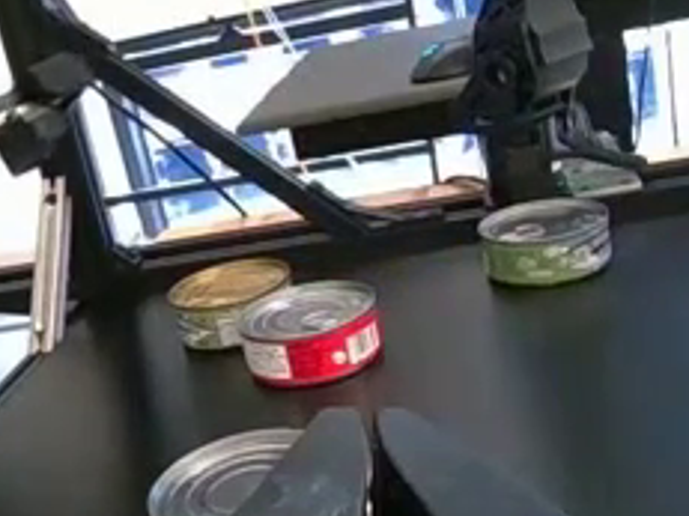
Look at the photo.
Tell me the distance from the camera to the surface at <609, 514>. Give it in meters. Return JSON.
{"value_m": 0.398}
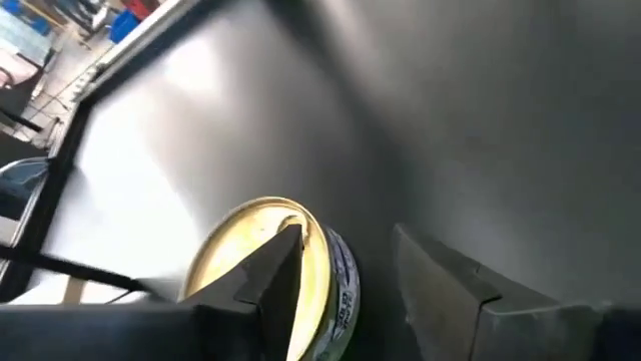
Tell me the distance from the camera to the surface at <343, 44>. Give it in meters. Return JSON.
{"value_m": 0.261}
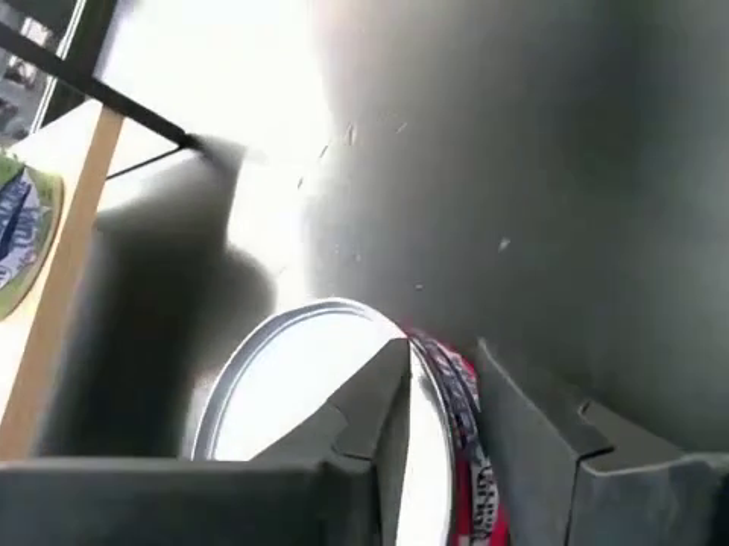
Tell me the distance from the camera to the surface at <514, 452>. Give it in meters. Return JSON.
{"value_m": 0.077}
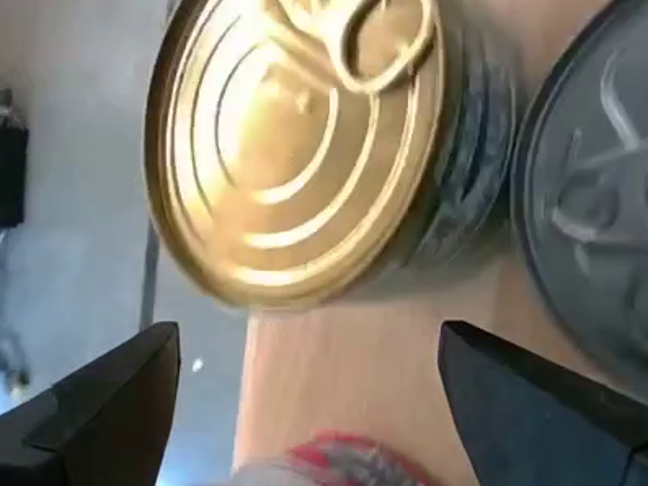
Tell me the distance from the camera to the surface at <201, 253>. Give it in meters. Return JSON.
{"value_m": 0.120}
